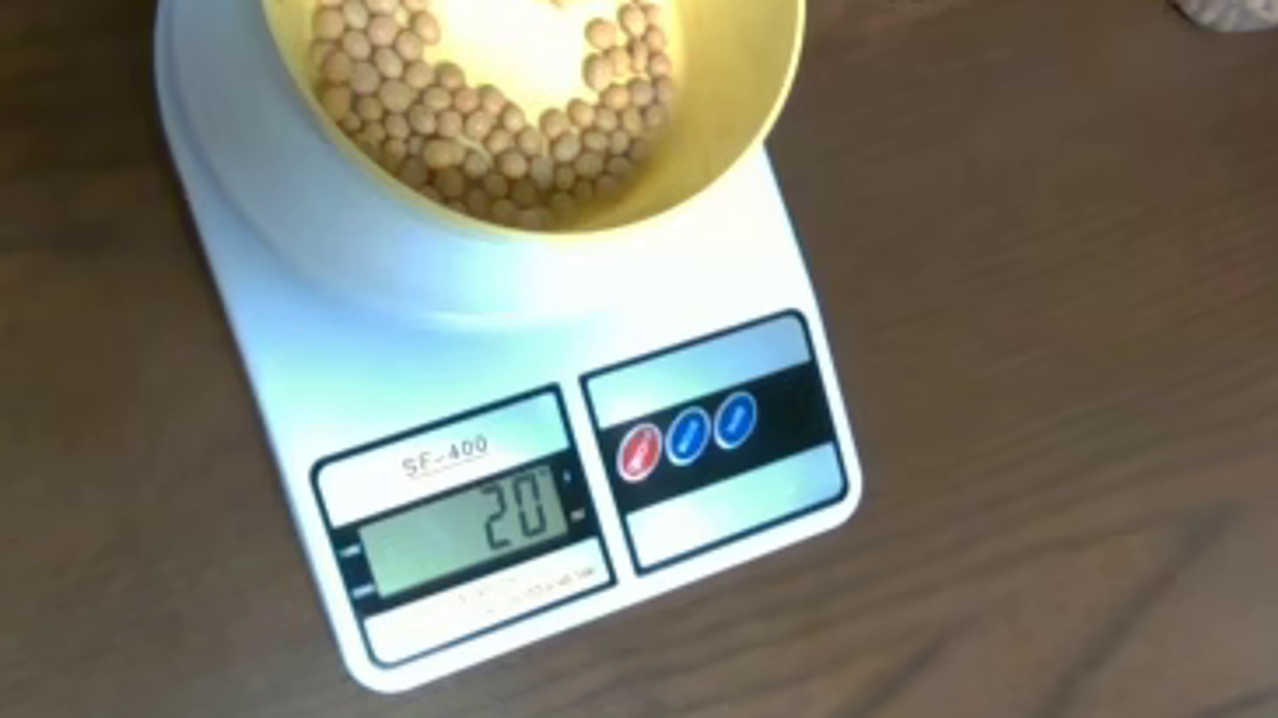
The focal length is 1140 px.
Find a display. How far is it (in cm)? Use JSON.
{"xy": [477, 527], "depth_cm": 29.1}
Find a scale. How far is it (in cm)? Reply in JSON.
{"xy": [554, 411], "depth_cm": 29.4}
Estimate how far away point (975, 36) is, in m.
0.36
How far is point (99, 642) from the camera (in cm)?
28.5
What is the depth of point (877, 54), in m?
0.35
